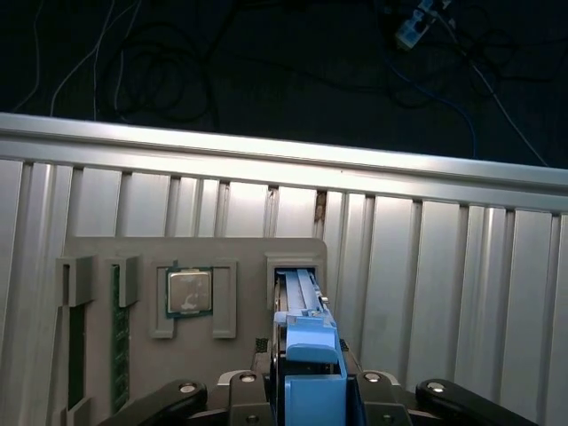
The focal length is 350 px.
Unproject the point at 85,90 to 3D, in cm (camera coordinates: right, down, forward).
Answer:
(-64.5, -41.5, 112.9)

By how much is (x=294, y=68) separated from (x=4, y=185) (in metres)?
1.004

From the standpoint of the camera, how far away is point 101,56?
113.2 centimetres

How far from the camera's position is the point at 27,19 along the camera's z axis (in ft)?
3.721

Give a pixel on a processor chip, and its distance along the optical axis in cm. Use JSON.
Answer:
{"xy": [189, 293], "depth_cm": 26.7}

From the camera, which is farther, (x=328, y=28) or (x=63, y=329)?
(x=328, y=28)

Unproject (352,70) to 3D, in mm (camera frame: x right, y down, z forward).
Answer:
(225, -480, 1141)

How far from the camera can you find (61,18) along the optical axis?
44.69 inches

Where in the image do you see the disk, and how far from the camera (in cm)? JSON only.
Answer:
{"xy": [311, 354], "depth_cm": 11.8}

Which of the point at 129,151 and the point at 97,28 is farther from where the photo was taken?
the point at 97,28

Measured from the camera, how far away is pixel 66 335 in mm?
262

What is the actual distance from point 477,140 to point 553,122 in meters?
0.263

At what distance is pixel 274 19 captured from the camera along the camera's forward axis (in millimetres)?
1134

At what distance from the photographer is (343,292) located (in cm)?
28.8

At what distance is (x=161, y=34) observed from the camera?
44.63 inches

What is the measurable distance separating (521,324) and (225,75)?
1077mm

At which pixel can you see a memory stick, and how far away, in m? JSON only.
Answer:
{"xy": [119, 328], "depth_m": 0.262}

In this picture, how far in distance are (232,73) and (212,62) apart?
2.96 inches

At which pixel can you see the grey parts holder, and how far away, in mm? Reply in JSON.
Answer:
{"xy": [239, 258], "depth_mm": 277}

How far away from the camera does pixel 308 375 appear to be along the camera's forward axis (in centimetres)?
11.5
